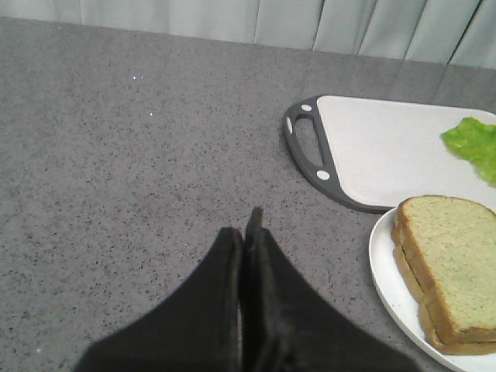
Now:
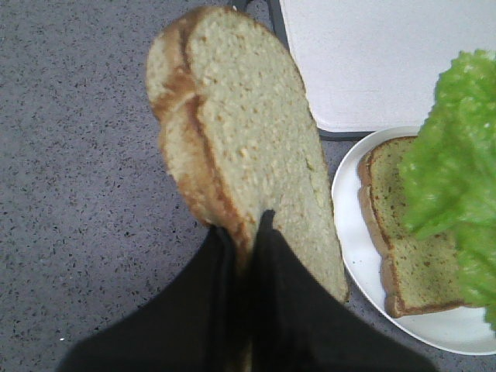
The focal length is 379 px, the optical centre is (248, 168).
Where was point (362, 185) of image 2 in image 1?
[396, 245]
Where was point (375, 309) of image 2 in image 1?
[415, 347]
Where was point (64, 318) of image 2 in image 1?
hidden
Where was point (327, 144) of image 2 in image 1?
[364, 214]
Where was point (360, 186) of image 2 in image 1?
[394, 246]
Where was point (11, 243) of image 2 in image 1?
[109, 261]
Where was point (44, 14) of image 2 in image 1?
[148, 117]
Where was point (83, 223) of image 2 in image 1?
[165, 252]
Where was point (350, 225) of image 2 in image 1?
[388, 275]
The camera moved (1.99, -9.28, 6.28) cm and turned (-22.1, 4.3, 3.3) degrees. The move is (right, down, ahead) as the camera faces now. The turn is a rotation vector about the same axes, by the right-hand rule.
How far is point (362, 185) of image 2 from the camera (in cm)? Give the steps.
Same point in image 1: (396, 245)
Lens distortion: small
Without the rotation = (396, 245) rotated by (22.1, -4.3, -3.3) degrees = (364, 89)
Parallax in y = 89 − 185 = -96 px
Pixels from centre = 89 − 168 = -79 px
Depth = (focal length × move down − pixels from centre × move ahead) ÷ parallax = (379 × (-9.28) − (-79) × 6.28) ÷ (-96) = (-3517.12 − (-496.12)) ÷ (-96) = -3021 ÷ (-96) = 31.5 cm
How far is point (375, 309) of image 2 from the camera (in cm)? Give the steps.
Same point in image 1: (415, 347)
Lens distortion: small
Without the rotation = (415, 347) rotated by (22.1, -4.3, -3.3) degrees = (374, 179)
Parallax in y = 179 − 309 = -130 px
Pixels from centre = 179 − 168 = 11 px
Depth = (focal length × move down − pixels from centre × move ahead) ÷ parallax = (379 × (-9.28) − 11 × 6.28) ÷ (-130) = (-3517.12 − 69.08) ÷ (-130) = -3586.2 ÷ (-130) = 27.6 cm
